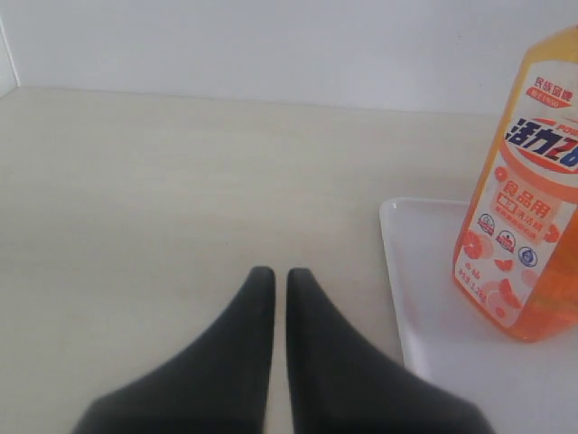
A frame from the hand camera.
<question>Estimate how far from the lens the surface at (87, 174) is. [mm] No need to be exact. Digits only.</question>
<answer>506</answer>
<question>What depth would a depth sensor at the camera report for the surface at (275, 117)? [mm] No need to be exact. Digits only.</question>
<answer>657</answer>
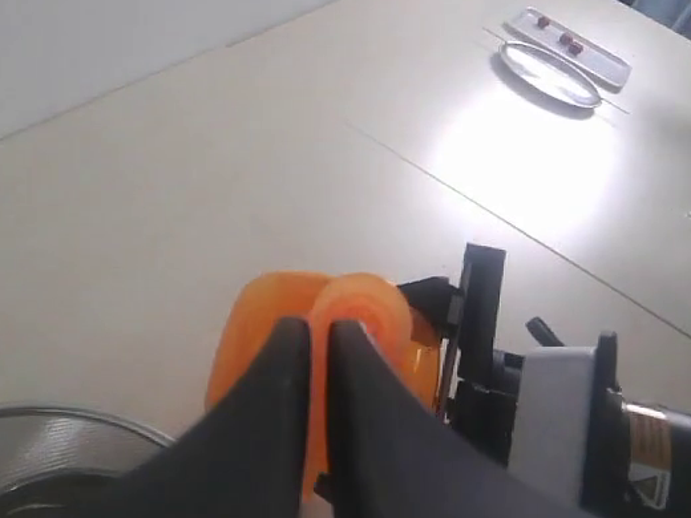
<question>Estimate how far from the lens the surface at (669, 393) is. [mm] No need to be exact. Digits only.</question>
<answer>615</answer>
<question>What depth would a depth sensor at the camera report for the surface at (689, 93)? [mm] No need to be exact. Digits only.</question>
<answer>1237</answer>
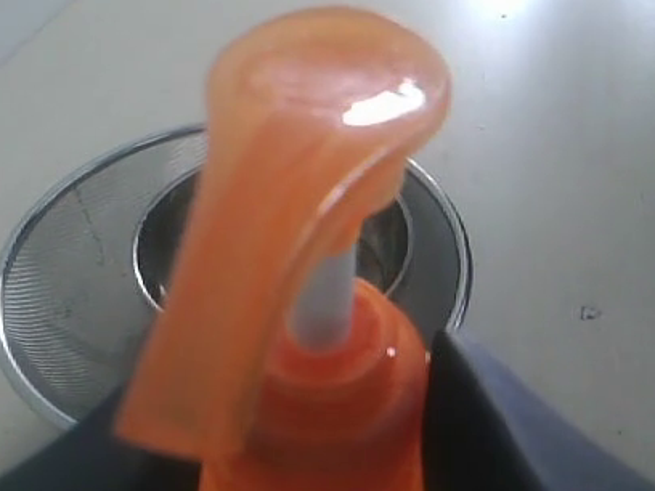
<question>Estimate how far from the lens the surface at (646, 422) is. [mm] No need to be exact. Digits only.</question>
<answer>388</answer>
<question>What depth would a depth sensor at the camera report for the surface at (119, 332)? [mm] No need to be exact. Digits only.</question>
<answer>417</answer>
